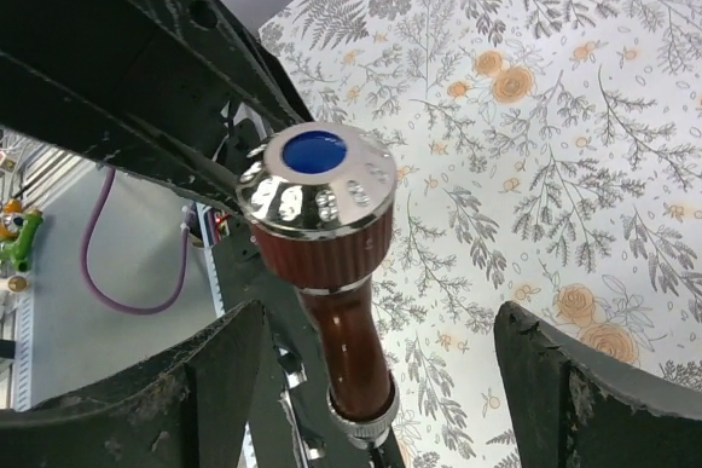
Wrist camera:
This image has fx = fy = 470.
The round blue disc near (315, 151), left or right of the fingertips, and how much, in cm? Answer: My estimate is 1.4cm left.
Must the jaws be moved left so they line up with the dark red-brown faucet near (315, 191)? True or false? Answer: True
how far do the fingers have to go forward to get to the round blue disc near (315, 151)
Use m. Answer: About 0.010m, forward only.
